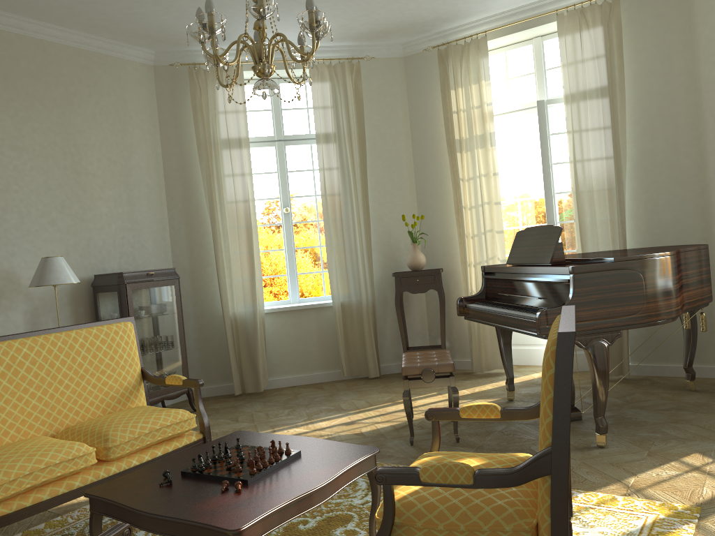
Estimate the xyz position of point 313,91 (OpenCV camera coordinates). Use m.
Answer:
(-0.46, -1.87, 6.53)

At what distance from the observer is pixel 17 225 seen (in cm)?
518

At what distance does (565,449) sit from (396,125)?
220 inches

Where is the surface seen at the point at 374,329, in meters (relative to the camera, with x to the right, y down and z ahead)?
(0.19, 0.67, 6.71)

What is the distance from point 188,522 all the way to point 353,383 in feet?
14.6

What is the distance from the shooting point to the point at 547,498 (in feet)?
5.71

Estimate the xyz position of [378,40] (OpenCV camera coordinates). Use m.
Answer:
(0.23, -2.43, 6.59)

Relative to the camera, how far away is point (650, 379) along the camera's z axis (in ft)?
18.1

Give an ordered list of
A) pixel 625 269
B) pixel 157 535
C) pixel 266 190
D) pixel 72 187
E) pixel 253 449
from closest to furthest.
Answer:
pixel 253 449, pixel 157 535, pixel 625 269, pixel 72 187, pixel 266 190

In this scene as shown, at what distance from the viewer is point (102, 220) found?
583 centimetres

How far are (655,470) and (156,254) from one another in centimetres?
484

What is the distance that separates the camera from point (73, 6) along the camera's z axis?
5111 mm

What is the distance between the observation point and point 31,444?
9.72 ft

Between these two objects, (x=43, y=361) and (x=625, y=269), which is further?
(x=625, y=269)

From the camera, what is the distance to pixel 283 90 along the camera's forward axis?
6.97 meters

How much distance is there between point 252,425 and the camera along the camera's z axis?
17.1 ft

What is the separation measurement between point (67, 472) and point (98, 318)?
2925mm

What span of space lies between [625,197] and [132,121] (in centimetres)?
480

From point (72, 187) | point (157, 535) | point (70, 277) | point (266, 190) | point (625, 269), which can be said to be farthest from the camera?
point (266, 190)

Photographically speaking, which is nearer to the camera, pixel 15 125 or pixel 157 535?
pixel 157 535

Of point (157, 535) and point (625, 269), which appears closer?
point (157, 535)

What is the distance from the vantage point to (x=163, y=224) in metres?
6.39

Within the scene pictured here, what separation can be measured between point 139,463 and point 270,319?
138 inches
